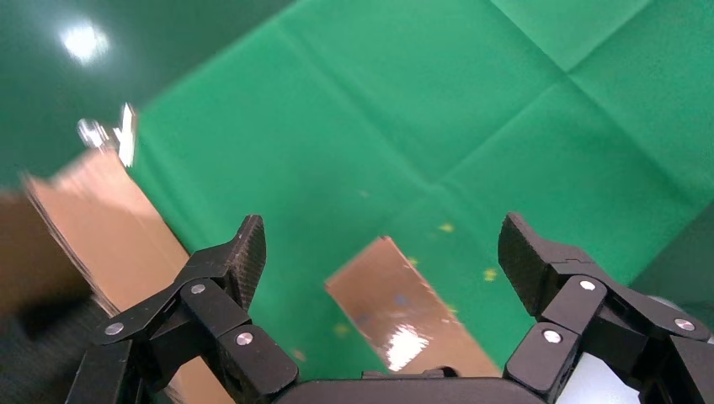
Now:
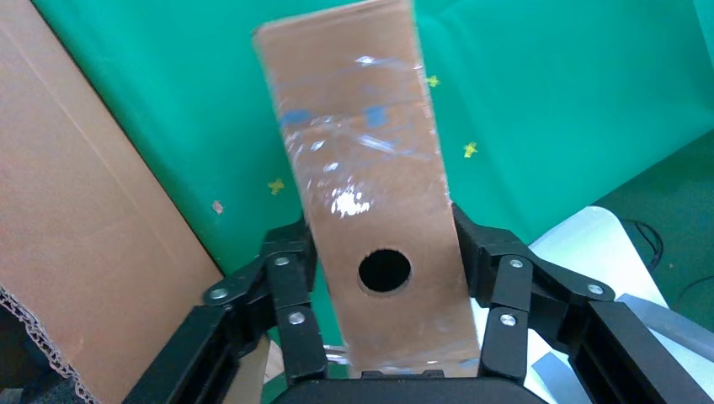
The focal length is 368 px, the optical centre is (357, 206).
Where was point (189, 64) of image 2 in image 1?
[271, 253]
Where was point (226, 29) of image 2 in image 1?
[294, 224]
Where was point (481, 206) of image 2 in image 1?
[515, 318]
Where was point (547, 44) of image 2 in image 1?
[527, 183]
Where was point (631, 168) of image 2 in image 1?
[639, 260]
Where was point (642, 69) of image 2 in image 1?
[611, 183]
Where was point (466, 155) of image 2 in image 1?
[488, 278]
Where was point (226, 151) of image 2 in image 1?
[302, 311]
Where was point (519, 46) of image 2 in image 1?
[506, 189]
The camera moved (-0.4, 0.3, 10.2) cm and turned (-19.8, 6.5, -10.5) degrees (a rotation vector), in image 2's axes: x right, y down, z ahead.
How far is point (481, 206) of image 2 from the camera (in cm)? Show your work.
In image 1: (515, 318)
Lens distortion: small
Corrected for the turn = (515, 318) rotated by (19.8, -6.5, 10.5) degrees = (451, 207)
Disparity in x = 451 - 481 = -30 px
Pixels from centre = 451 - 357 = 94 px
Depth = (focal length * move right - pixels from centre * move ahead) / disparity = (368 * (-0.4) - 94 * 10.2) / (-30) = (-147.2 - 958.8) / (-30) = -1106 / (-30) = 36.9 cm
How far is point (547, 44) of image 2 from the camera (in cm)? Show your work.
In image 1: (527, 183)
Lens distortion: small
Corrected for the turn = (527, 183) rotated by (19.8, -6.5, 10.5) degrees = (501, 82)
Disparity in x = 501 - 547 = -46 px
Pixels from centre = 501 - 357 = 144 px
Depth = (focal length * move right - pixels from centre * move ahead) / disparity = (368 * (-0.4) - 144 * 10.2) / (-46) = (-147.2 - 1468.8) / (-46) = -1616 / (-46) = 35.1 cm
